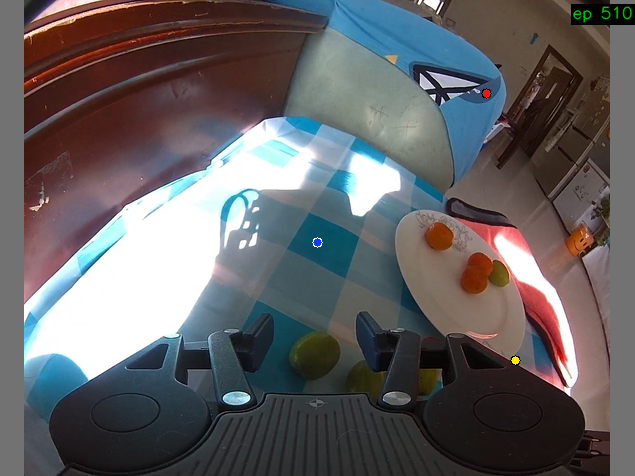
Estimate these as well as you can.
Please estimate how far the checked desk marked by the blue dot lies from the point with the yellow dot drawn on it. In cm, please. 26.8 centimetres
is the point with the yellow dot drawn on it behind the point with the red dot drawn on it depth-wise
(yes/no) no
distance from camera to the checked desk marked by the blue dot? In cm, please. 25.1 centimetres
